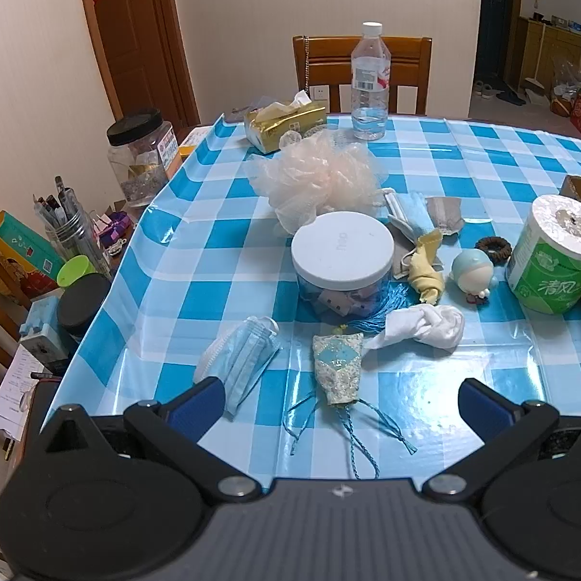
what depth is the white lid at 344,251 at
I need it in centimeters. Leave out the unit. 33.3
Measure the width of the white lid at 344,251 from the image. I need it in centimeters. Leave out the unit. 9.6
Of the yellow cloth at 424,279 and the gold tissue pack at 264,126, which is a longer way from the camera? gold tissue pack
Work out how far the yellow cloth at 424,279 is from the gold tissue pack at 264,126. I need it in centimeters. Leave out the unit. 41.6
